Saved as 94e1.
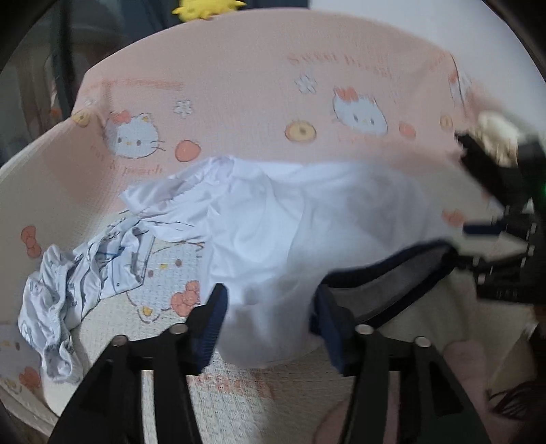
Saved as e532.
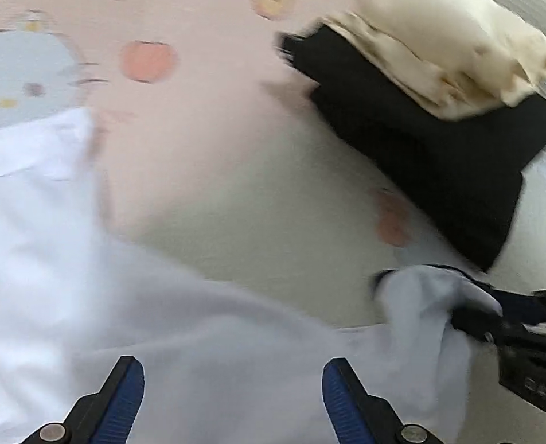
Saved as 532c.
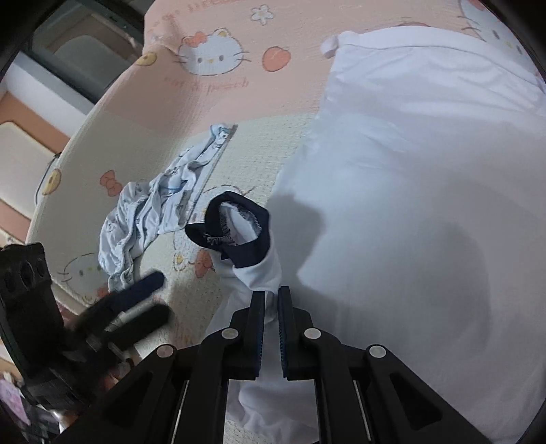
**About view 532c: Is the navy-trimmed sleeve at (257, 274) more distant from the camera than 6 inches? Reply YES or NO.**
NO

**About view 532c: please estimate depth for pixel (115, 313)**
4.6 inches

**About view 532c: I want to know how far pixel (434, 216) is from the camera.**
3.9 inches

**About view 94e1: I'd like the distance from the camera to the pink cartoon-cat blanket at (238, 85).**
16.1 inches

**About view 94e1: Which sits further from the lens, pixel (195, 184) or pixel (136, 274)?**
Pixel (195, 184)

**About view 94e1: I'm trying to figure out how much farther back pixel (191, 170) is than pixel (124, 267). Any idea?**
6.7 inches

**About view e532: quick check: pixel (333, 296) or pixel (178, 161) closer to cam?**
Pixel (333, 296)

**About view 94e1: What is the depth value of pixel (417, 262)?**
6.8 inches

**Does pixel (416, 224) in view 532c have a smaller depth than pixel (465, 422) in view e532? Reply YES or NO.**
YES

